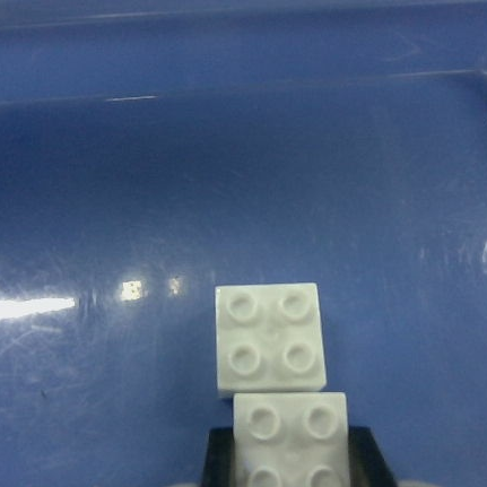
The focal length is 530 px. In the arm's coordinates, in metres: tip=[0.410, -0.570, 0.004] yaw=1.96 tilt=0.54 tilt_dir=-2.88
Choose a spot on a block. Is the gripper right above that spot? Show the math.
Block: pixel (289, 435)
Where the gripper would land: (289, 460)
Error right in the picture ≈ -0.002 m
Error up in the picture ≈ 0.004 m
Picture right, in the arm's axes = (cos(yaw), sin(yaw)) = (cos(1.96), sin(1.96)) = (-0.379, 0.925)
Picture up, in the arm's axes = (-sin(yaw), cos(yaw)) = (-0.925, -0.379)
Move = error right · picture right + error up · picture up = -0.002 · (-0.379, 0.925) + 0.004 · (-0.925, -0.379) = (-0.003, -0.003) m
Goal = tip + move = (0.410, -0.570) + (-0.003, -0.003) = (0.407, -0.573) m
Length of the move = √((-0.003)² + (-0.003)²) = 0.004 m
Lined up (within 0.02 m)? 0.004 < 0.02, so yes
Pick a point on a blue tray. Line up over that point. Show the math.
Blue tray: pixel (104, 161)
Where the gripper would land: (289, 460)
Error right in the picture ≈ -0.065 m
Error up in the picture ≈ 0.107 m
Picture right, in the arm's axes = (cos(yaw), sin(yaw)) = (cos(1.96), sin(1.96)) = (-0.379, 0.925)
Picture up, in the arm's axes = (-sin(yaw), cos(yaw)) = (-0.925, -0.379)
Move = error right · picture right + error up · picture up = -0.065 · (-0.379, 0.925) + 0.107 · (-0.925, -0.379) = (-0.074, -0.101) m
Goal = tip + move = (0.410, -0.570) + (-0.074, -0.101) = (0.336, -0.671) m
Length of the move = √((-0.074)² + (-0.101)²) = 0.125 m
Lined up before moving (within 0.02 m)? 0.125 ≥ 0.02, so no
